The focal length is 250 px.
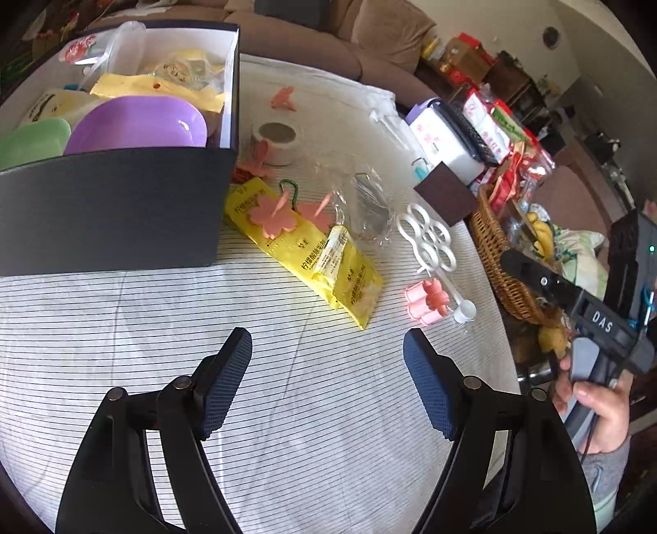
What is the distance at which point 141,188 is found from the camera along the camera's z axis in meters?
0.097

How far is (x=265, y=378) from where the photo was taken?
0.173 meters

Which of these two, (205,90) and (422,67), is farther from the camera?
(422,67)

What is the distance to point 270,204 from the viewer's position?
22.9 cm

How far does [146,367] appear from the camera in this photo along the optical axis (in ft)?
0.443

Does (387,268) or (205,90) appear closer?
(205,90)

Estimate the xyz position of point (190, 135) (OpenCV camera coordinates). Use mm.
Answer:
(-114, -109, 172)

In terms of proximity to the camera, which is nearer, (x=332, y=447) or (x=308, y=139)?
(x=332, y=447)

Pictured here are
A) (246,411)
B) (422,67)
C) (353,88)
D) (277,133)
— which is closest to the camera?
(246,411)

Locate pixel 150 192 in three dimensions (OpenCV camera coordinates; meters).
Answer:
(-0.089, -0.037, 0.102)

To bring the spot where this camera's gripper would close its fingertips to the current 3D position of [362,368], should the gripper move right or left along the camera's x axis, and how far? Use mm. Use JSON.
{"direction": "right", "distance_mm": 33}

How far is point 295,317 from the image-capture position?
0.208m

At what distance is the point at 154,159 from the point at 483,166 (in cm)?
56.5

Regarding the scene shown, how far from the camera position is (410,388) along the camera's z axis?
224 mm

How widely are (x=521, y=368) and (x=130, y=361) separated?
60.5 centimetres

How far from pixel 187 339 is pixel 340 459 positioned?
0.154 meters

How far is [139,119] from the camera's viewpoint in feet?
0.493

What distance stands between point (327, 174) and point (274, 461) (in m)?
0.316

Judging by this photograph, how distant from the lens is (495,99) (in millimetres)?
498

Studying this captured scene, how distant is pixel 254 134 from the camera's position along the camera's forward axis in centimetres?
25.2

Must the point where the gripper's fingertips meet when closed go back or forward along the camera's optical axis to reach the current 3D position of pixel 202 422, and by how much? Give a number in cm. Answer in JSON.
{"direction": "back", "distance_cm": 7.2}

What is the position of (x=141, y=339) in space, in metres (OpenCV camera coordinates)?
(-0.133, 0.054, 0.141)

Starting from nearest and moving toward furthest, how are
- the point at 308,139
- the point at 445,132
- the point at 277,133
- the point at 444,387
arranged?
the point at 444,387, the point at 277,133, the point at 308,139, the point at 445,132

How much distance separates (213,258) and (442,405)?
177 millimetres

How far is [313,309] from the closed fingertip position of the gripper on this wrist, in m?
0.090

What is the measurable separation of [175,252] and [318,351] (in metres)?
0.137

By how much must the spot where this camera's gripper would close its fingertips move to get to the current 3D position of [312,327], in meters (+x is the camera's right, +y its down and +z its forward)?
(-0.011, 0.018, 0.081)
